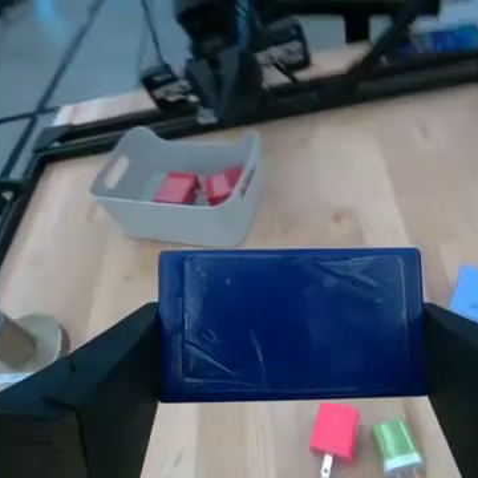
> From this vantage point, how far off is the white bin at pixel (211, 226), in inches? Number only.
19.3
> Before I go further, how long is the dark blue block at pixel (294, 323), in inches? Number only.
2.3
> How far off is the dark blue block at pixel (294, 323) from whoever took this picture, in inches? Number only.
3.8
> How far should the jaws open to grab the dark blue block at pixel (294, 323), in inches? Number only.
1.3
> How long is the white bin at pixel (211, 226) at its longest point, in inches? Number only.
8.4
